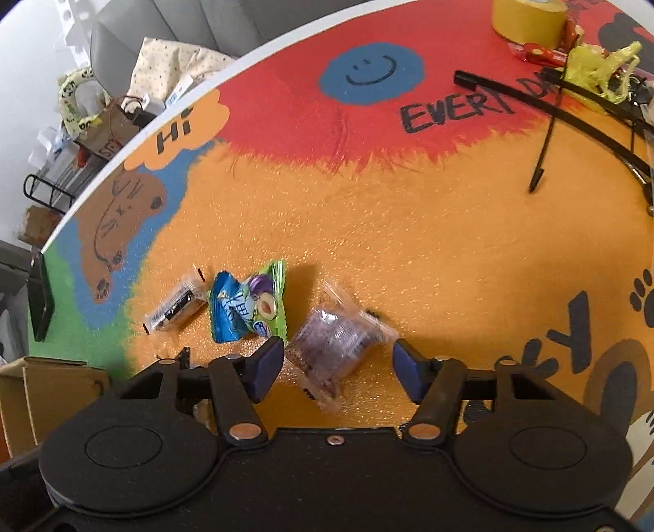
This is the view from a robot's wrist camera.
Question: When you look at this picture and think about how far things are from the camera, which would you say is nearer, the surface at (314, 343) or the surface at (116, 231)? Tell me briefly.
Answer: The surface at (314, 343) is nearer.

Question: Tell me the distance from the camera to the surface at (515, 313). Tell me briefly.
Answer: The camera is 6.2 inches from the surface at (515, 313).

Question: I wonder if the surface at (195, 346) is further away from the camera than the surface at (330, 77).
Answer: no

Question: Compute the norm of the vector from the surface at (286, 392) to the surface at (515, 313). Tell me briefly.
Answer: Close to 5.9 inches.

